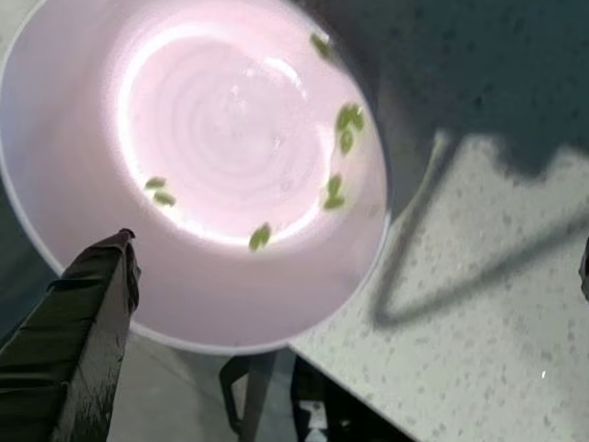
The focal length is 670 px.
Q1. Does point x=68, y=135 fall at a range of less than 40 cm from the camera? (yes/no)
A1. Yes.

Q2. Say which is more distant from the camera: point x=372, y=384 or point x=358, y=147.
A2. That would be point x=372, y=384.

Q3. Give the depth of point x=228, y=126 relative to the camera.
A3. Somewhere near 22.6 cm.

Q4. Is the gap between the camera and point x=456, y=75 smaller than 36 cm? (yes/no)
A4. Yes.

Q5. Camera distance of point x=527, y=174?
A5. Maybe 21.4 cm.

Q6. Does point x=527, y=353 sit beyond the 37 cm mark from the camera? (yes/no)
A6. No.

